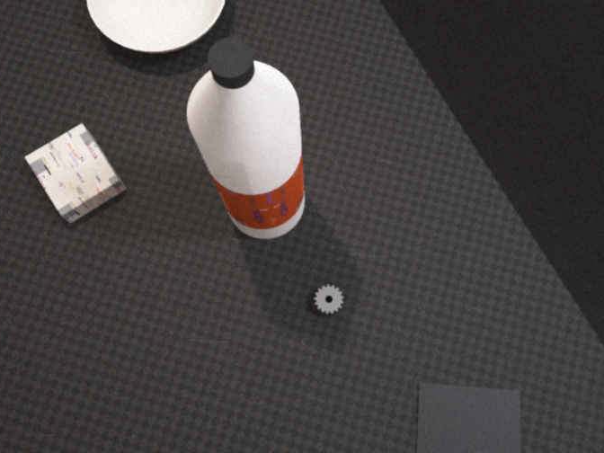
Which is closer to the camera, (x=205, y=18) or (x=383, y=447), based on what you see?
(x=383, y=447)

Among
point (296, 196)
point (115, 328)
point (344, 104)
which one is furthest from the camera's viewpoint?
point (344, 104)

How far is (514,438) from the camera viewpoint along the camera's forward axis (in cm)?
64.5

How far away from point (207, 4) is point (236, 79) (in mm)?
406

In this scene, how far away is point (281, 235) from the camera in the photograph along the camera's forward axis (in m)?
0.712

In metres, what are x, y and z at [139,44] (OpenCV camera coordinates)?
(-0.193, -0.217, 0.764)

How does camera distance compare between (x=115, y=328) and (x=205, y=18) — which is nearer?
(x=115, y=328)

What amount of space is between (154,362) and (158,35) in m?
0.391

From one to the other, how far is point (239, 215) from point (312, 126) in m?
0.169

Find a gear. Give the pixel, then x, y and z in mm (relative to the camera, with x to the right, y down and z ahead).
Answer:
(326, 295), at (26, 73, 674)

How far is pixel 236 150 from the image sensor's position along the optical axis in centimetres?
48.0

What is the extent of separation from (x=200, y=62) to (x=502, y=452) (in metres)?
0.558

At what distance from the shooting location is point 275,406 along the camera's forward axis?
0.662 m

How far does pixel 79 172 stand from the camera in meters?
0.707

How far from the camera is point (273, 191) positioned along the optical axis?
56.8cm

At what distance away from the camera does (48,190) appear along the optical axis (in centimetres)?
70.2

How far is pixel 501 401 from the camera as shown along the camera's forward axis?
2.151ft

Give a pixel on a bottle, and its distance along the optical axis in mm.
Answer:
[250, 139], 473 mm

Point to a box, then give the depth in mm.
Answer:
(75, 173), 707 mm

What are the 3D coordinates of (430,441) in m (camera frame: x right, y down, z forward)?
(0.133, 0.222, 0.647)
